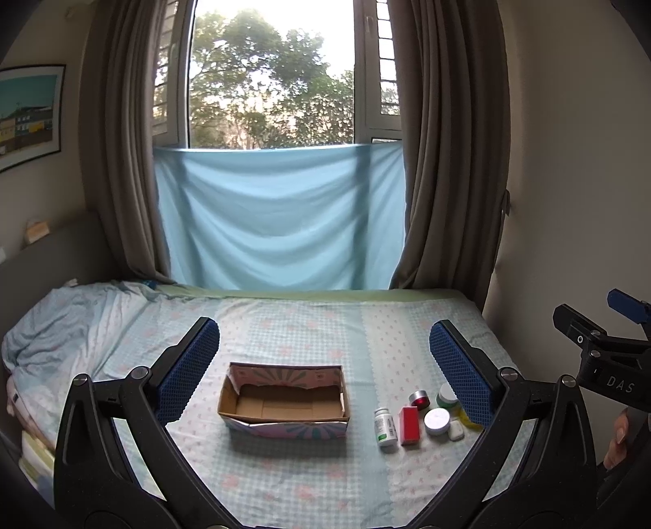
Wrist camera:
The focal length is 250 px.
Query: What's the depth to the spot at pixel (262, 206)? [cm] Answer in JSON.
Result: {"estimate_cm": 115.9}
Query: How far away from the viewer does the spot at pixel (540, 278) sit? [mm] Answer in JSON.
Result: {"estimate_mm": 688}
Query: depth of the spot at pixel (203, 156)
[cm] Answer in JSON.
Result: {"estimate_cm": 105.2}
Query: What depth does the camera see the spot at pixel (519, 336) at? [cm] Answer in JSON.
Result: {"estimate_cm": 77.1}
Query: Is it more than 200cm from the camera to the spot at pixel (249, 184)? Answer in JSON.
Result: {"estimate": false}
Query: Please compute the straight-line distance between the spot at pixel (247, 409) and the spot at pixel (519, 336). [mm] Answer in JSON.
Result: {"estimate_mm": 1049}
